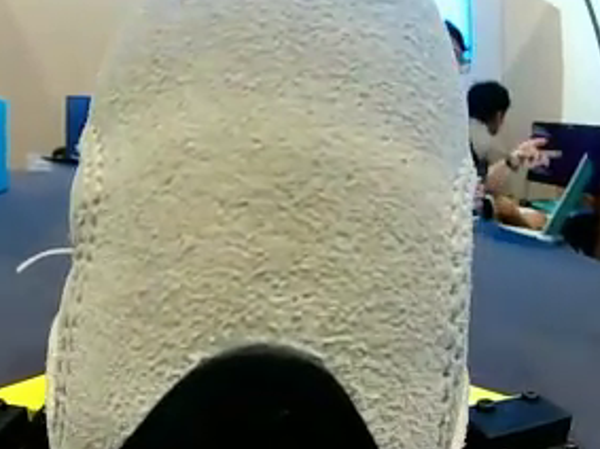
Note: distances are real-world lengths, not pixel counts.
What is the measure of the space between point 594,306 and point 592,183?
7.504 feet

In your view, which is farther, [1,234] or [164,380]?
[1,234]

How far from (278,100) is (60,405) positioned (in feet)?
0.187

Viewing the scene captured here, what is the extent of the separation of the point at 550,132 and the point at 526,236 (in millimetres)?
2248

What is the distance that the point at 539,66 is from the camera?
2492 millimetres

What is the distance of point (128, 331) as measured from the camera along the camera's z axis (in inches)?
2.28

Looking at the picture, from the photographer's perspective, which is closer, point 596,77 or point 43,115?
point 43,115

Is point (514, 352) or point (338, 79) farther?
point (514, 352)

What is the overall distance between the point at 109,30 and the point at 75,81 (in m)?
0.338

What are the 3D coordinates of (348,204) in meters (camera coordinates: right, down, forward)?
(0.007, -0.003, 0.061)

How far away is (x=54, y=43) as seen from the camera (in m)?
2.069

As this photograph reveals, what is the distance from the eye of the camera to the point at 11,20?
2009 mm

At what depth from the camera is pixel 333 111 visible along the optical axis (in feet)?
0.199

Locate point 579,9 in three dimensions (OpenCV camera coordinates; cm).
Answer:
(203.8, -145.7, 245.2)

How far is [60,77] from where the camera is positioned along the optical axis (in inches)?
83.30

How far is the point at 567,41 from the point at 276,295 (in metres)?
3.425

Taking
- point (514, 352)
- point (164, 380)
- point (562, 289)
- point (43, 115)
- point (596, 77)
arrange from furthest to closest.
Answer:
point (596, 77) → point (43, 115) → point (562, 289) → point (514, 352) → point (164, 380)

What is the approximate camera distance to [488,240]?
0.442m

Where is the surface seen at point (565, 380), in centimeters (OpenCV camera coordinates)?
(12.4, 7.2, 17.2)

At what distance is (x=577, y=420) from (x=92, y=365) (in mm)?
175

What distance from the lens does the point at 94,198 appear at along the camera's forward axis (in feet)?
0.203

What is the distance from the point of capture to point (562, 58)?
2627 mm

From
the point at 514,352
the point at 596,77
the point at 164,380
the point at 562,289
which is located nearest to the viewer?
the point at 164,380
